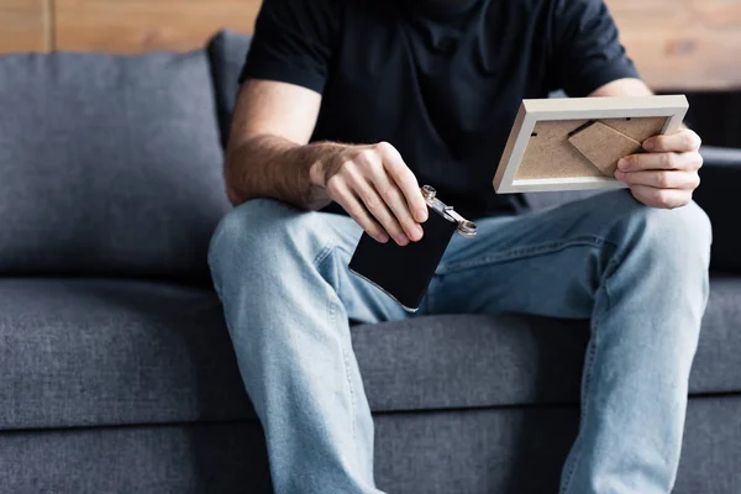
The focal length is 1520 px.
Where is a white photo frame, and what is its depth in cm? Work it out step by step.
Location: (555, 147)
Edge pixels: (495, 174), (686, 98)
Apparent size = √((686 - 495)² + (174 - 98)²) = 206 px
Actual size ≈ 26.0 cm
Distance = focal length · actual size / apparent size = 1520 · 26.0 / 206 = 191.8 cm
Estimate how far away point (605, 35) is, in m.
2.38
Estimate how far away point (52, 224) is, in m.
2.59
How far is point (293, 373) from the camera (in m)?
1.98
